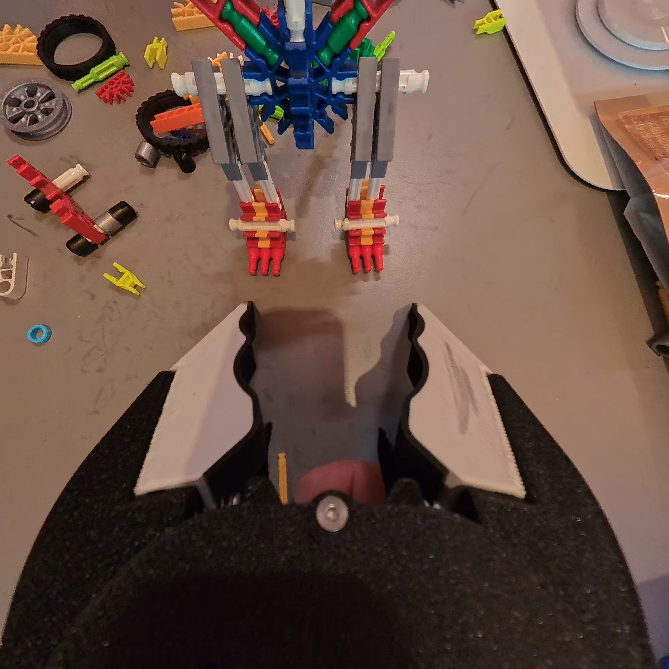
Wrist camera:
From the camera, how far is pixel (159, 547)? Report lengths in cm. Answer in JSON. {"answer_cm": 4.7}
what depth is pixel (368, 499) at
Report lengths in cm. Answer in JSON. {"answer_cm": 13.4}
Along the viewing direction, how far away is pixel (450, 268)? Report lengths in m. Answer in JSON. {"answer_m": 0.157}
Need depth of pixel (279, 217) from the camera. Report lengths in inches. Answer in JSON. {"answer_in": 5.6}
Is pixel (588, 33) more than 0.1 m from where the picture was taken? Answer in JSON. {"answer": true}
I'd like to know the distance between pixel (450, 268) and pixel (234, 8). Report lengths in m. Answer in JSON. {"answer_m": 0.133}
